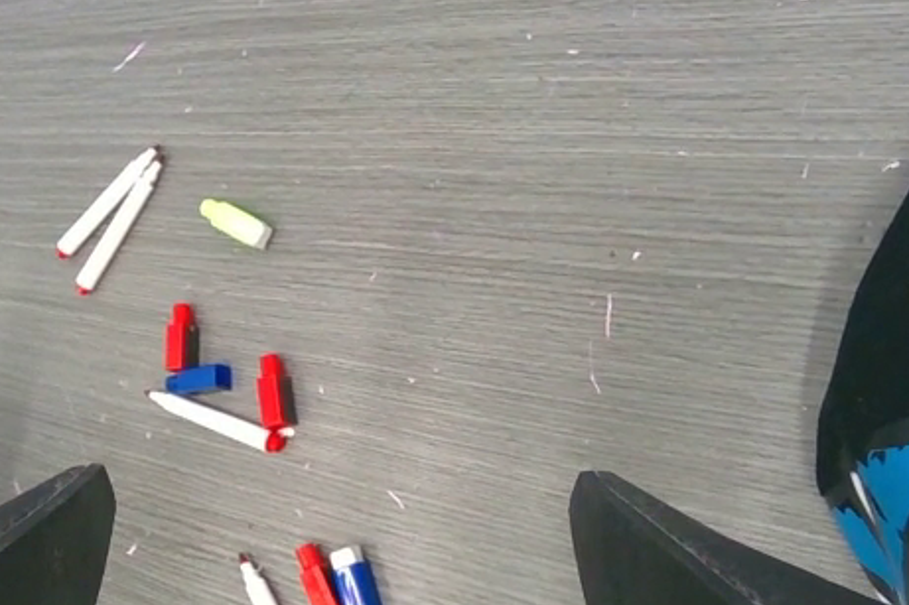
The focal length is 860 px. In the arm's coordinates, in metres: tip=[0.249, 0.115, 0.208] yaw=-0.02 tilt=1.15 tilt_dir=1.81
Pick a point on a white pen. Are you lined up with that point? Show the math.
White pen: pixel (261, 596)
Going straight down, the gripper lands at: (604, 526)
Offset right in the image ≈ -0.150 m
Offset up in the image ≈ -0.027 m
Image right, in the arm's axes = (cos(yaw), sin(yaw)) = (cos(-0.02), sin(-0.02)) = (1.000, -0.020)
Image up, in the arm's axes = (-sin(yaw), cos(yaw)) = (0.020, 1.000)
Move = offset right * image right + offset up * image up = -0.150 * (1.000, -0.020) + (-0.027) * (0.020, 1.000) = (-0.151, -0.024) m
Goal = tip + move = (0.249, 0.115) + (-0.151, -0.024) = (0.098, 0.091) m
Length of the move = sqrt((-0.151)^2 + (-0.024)^2) = 0.153 m
Lined up (within 0.02 m)? 0.153 >= 0.02, so no
